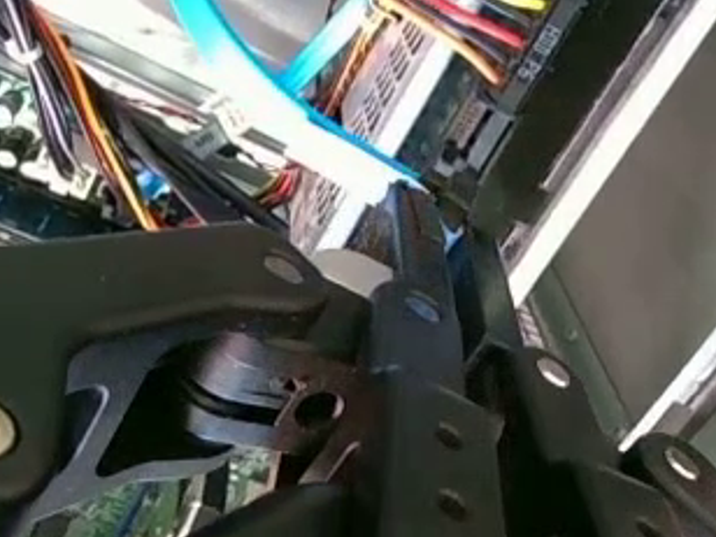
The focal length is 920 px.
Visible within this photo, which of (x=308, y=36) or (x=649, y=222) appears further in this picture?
(x=308, y=36)

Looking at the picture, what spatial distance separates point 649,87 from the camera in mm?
179

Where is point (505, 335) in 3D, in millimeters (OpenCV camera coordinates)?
(21, 10, 131)

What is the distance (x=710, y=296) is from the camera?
23.1cm

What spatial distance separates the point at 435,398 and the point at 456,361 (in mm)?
17

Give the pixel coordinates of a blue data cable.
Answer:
(196, 12)

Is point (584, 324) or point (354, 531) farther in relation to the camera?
point (584, 324)

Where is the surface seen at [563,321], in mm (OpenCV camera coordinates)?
(67, 18, 299)

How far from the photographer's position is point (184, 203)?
0.277m

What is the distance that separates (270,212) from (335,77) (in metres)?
0.046

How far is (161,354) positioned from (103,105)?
184 millimetres

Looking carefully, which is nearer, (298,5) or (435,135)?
(435,135)

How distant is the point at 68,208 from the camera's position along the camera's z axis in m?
0.319

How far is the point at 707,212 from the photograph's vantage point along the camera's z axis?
0.247 m

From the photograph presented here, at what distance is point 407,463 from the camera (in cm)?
8.5

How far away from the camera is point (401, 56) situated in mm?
206

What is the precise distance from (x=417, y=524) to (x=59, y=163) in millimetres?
230

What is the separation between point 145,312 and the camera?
9.3 centimetres
